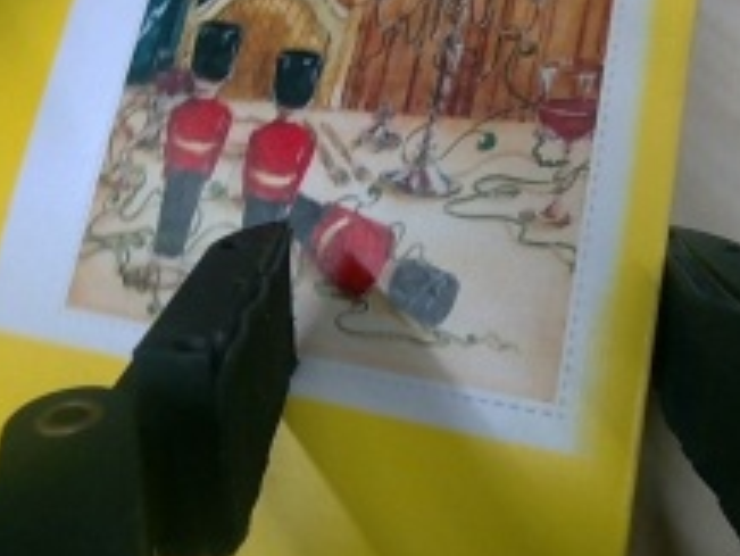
How much distance separates the camera from the spot at (608,503) in cm? Answer in JSON.
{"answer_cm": 8.6}
Find the distance between the spot at (540,428) and the camera. (Unit: cm) Answer in JSON.
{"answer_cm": 8.9}
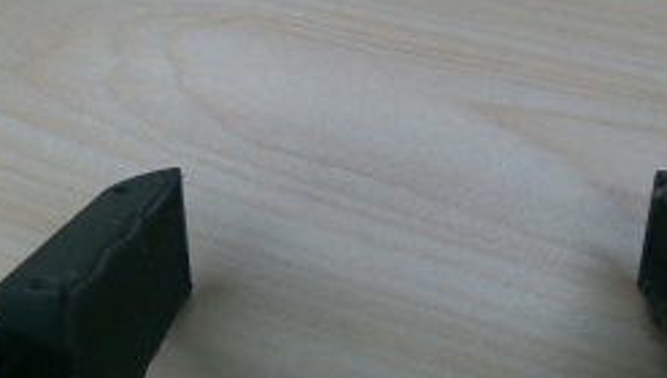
How much distance separates the camera from the spot at (190,306) in cm? Answer in JSON.
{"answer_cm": 10.4}
Find the distance between the spot at (476,6) and the camera. (Unit: cm) Answer in JSON.
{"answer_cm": 13.1}
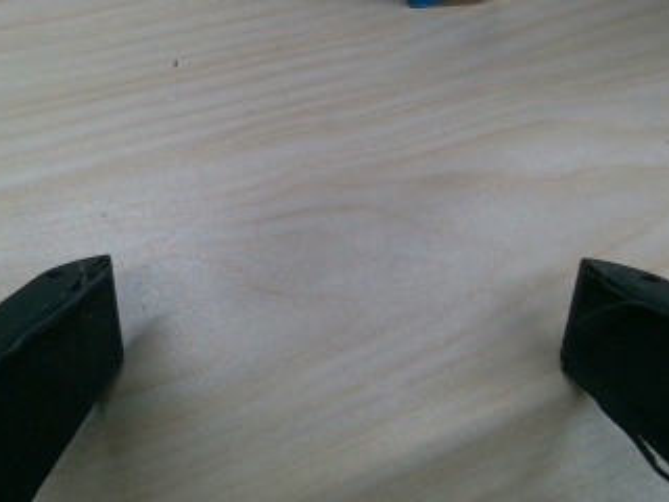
How much distance separates the camera from the spot at (371,352) in cm? Answer in JSON.
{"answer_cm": 9.8}
Find the distance between the spot at (65,61) and the camera. (Unit: cm) Answer in JSON.
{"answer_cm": 12.9}
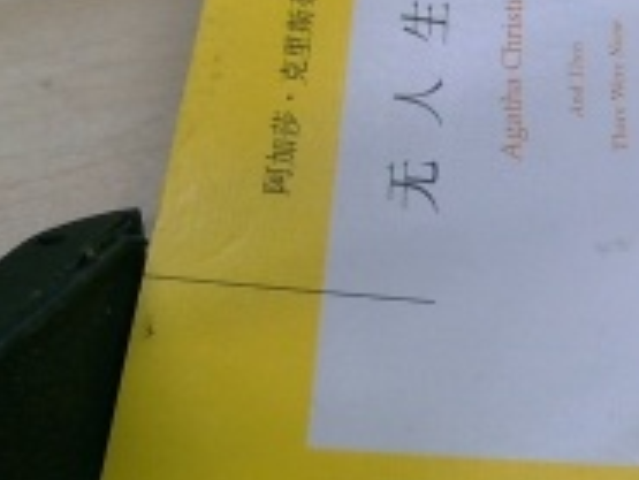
How much distance separates the camera from the spot at (613,105) in cm? Answer in JSON.
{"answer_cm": 9.1}
Find the distance between the spot at (485,357) and the camera. (Unit: cm) Answer in JSON.
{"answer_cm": 8.3}
